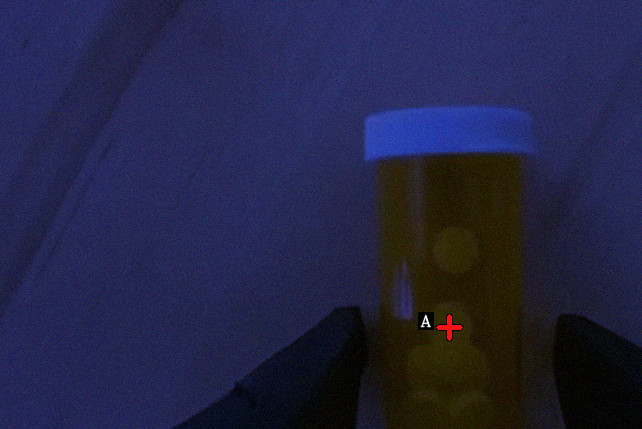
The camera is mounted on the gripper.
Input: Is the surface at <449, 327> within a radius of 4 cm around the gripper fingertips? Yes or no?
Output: Yes.
